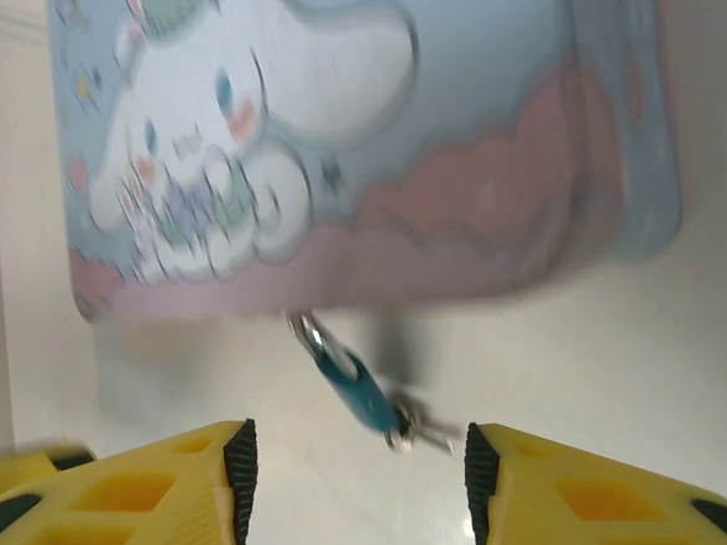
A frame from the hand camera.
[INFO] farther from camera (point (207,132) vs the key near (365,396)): key near (365,396)
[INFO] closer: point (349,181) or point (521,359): point (349,181)
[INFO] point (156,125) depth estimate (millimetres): 115
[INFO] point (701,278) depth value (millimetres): 109
